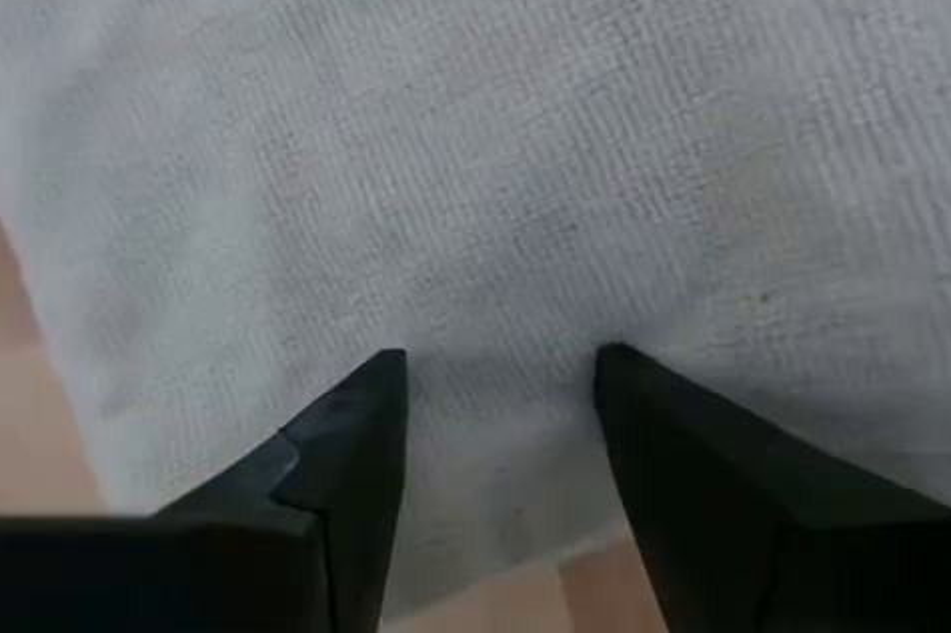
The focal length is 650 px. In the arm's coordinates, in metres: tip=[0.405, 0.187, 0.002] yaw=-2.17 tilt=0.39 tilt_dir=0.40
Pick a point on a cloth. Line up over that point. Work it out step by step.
Cloth: pixel (503, 363)
Going straight down, the gripper lands at: (508, 379)
Offset right in the image ≈ -0.002 m
Offset up in the image ≈ 0.002 m
Image right, in the arm's axes = (cos(yaw), sin(yaw)) = (cos(-2.17), sin(-2.17)) = (-0.564, -0.826)
Image up, in the arm's axes = (-sin(yaw), cos(yaw)) = (0.826, -0.564)
Move = offset right · image right + offset up · image up = -0.002 · (-0.564, -0.826) + 0.002 · (0.826, -0.564) = (0.003, 0.001) m
Target = tip + move = (0.405, 0.187) + (0.003, 0.001) = (0.408, 0.188) m
Distance to move = √(0.003² + 0.001²) = 0.003 m
Already lined up (within 0.02 m)? 0.003 < 0.02, so yes
